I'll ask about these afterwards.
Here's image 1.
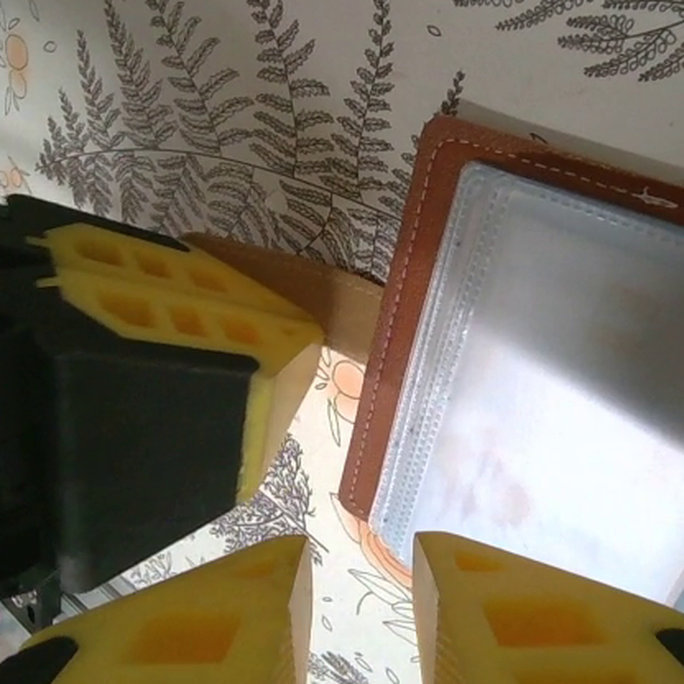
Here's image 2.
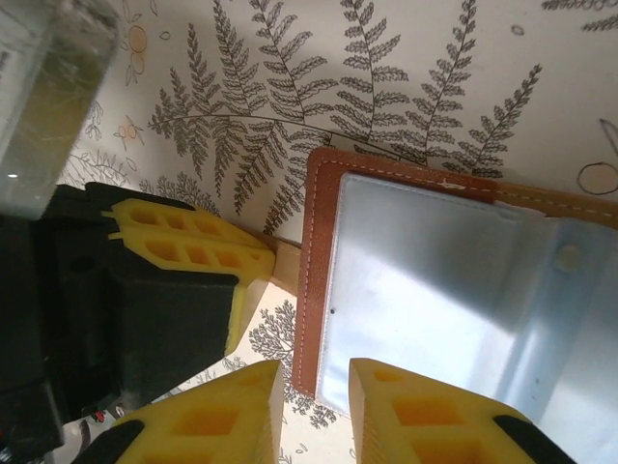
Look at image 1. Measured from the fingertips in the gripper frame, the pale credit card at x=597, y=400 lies 43 mm to the right, 9 mm up and 29 mm forward.
